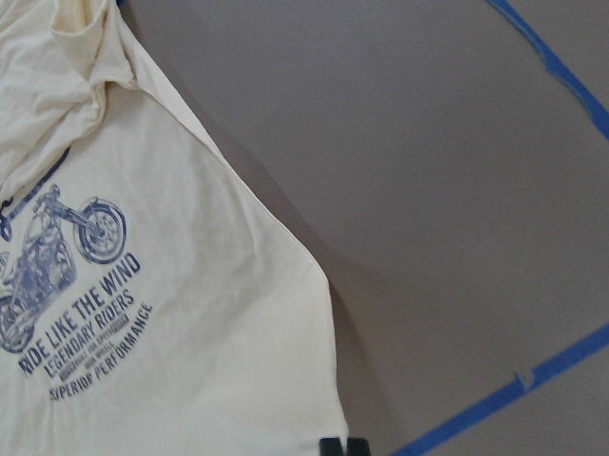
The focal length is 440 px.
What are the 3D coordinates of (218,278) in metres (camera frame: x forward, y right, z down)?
(0.330, -0.065, 0.039)

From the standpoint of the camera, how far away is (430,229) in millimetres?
284

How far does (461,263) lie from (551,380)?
0.086 metres

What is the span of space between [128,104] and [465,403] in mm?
331

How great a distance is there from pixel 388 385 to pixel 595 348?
4.91 inches

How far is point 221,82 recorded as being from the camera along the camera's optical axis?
0.329 metres

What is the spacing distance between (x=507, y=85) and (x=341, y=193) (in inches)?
4.83

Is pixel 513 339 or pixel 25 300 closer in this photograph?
pixel 513 339

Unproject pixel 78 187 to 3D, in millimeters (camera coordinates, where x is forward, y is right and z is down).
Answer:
(368, -190, -33)

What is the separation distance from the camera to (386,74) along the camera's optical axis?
0.292m

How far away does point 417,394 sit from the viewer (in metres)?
0.287

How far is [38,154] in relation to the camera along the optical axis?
380mm

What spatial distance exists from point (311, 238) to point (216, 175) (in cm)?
8.8

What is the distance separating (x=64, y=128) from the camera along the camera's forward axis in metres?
0.371

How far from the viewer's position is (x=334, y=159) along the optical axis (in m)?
0.303

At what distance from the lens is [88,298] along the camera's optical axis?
364 millimetres

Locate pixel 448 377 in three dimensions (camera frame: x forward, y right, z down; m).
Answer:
(0.281, 0.091, 0.097)

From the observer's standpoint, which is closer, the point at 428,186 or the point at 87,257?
the point at 428,186

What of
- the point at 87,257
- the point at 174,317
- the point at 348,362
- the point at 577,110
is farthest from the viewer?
the point at 87,257

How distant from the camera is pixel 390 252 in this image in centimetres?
29.2

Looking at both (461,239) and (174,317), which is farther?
(174,317)

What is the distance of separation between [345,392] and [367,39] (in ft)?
0.790

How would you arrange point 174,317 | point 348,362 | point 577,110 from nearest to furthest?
point 577,110 < point 348,362 < point 174,317
